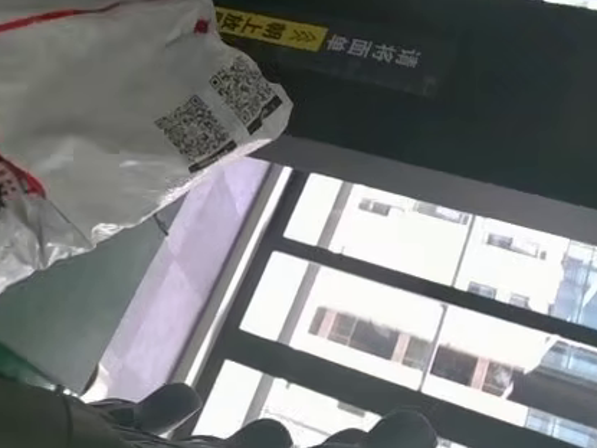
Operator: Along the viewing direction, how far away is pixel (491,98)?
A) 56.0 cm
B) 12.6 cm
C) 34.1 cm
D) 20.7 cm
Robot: C
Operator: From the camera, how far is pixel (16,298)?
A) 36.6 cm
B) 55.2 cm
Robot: B
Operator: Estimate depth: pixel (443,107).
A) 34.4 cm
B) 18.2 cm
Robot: A
